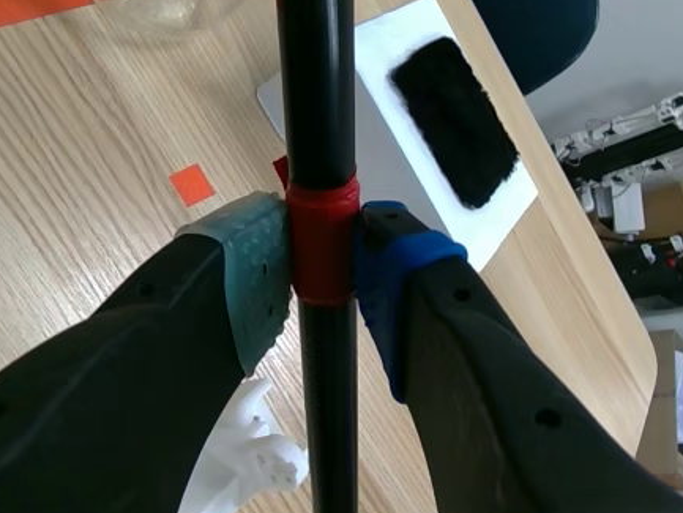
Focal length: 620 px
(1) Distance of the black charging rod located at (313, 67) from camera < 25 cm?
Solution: Yes.
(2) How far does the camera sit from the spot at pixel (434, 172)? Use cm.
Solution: 34.6 cm.
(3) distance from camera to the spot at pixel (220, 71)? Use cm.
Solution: 35.9 cm.
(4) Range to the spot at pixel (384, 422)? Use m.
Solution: 0.384 m.
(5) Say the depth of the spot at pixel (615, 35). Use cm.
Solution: 151.6 cm.
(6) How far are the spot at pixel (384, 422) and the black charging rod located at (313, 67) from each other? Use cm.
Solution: 31.3 cm.
